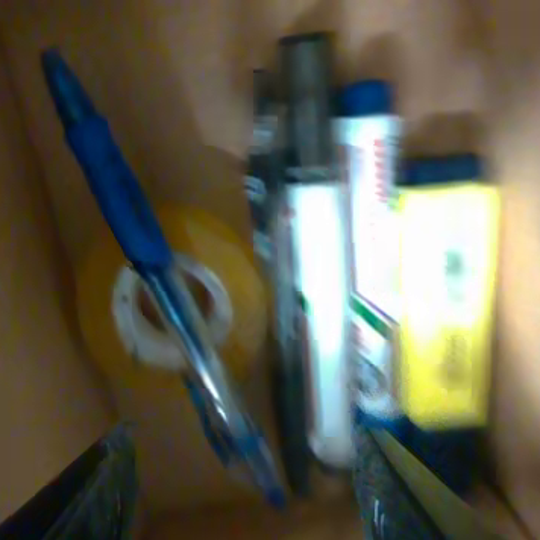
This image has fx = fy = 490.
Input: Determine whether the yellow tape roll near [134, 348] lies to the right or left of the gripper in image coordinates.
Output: left
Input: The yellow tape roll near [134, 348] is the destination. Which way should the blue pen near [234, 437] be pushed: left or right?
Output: left
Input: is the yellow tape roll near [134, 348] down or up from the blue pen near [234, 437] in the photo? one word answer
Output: up
